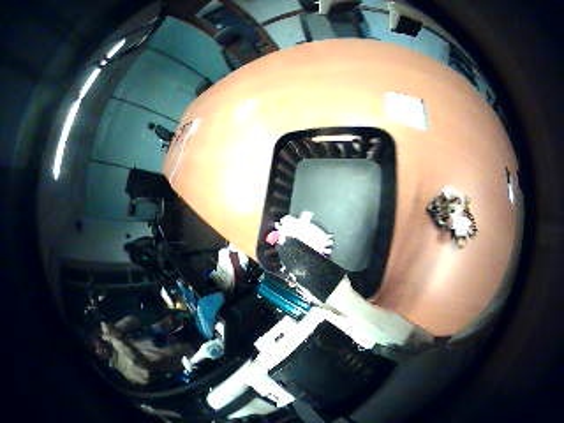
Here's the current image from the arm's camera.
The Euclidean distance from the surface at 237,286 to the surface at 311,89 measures 1486 millimeters.
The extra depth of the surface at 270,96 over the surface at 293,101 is 81 millimeters.
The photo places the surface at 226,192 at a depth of 629 millimeters.
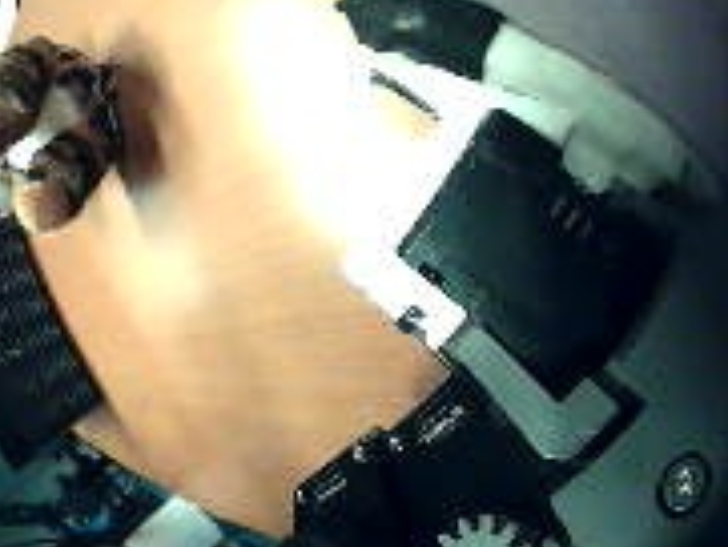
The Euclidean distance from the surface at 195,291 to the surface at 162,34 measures 133 millimeters.
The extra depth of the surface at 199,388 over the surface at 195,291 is 29 millimeters.
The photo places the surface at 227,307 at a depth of 137 millimeters.
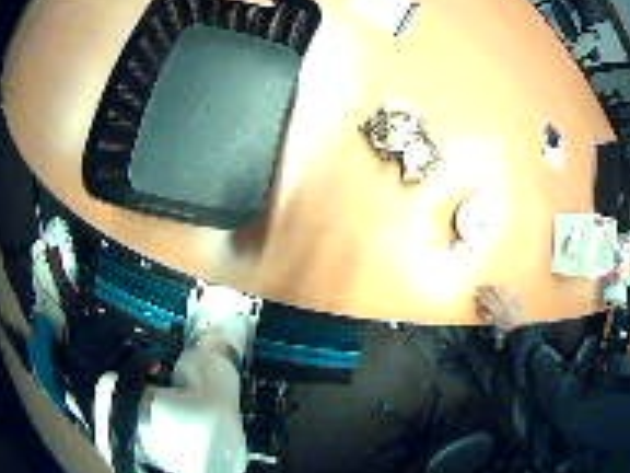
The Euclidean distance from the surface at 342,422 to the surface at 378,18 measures 1874 millimeters.
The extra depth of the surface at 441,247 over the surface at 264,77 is 97 millimeters.
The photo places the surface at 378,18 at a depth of 437 millimeters.
